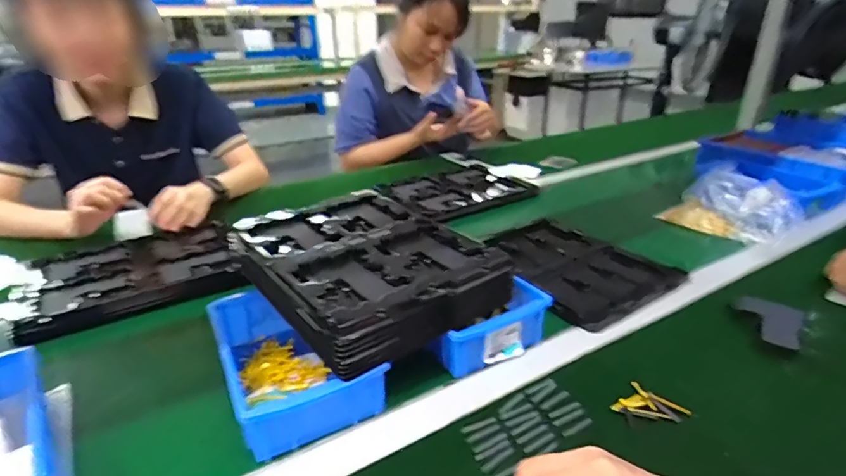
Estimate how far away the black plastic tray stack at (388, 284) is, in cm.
54.1
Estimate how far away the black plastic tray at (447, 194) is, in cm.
98.9
